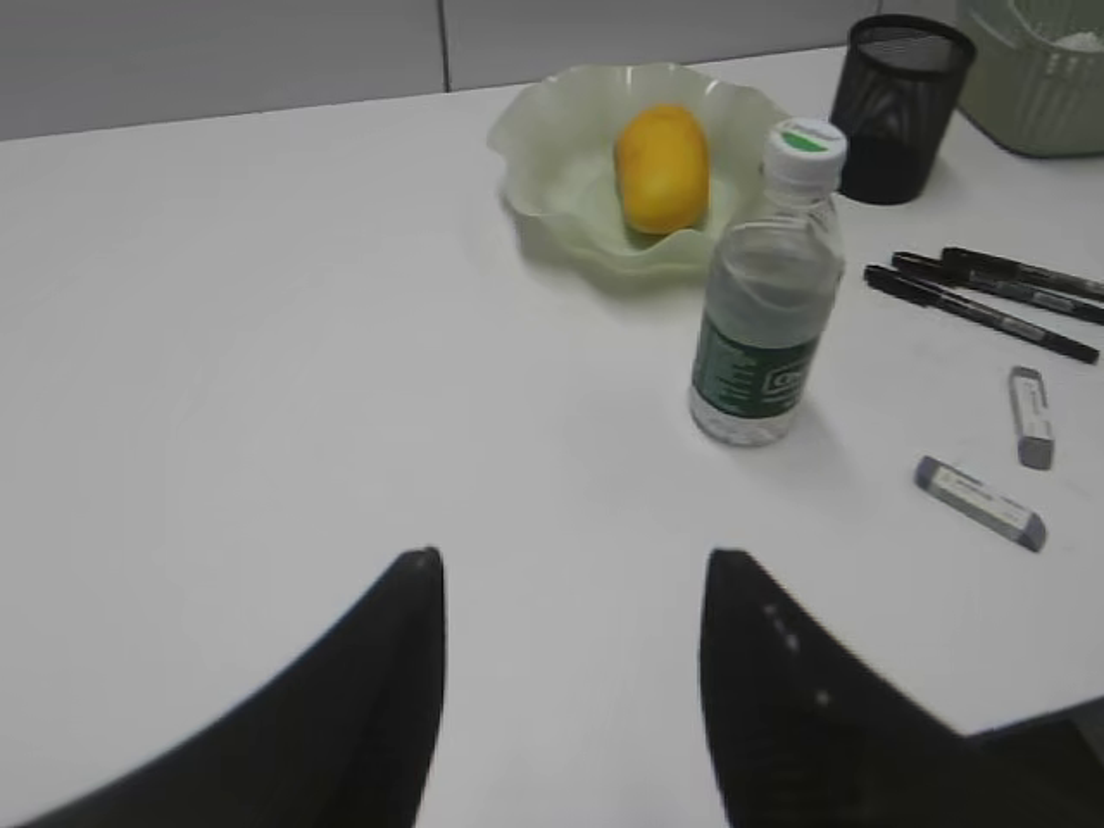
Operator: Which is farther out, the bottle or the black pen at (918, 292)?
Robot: black pen
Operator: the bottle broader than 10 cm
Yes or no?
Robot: No.
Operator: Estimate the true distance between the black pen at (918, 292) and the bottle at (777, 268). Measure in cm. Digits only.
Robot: 20.4
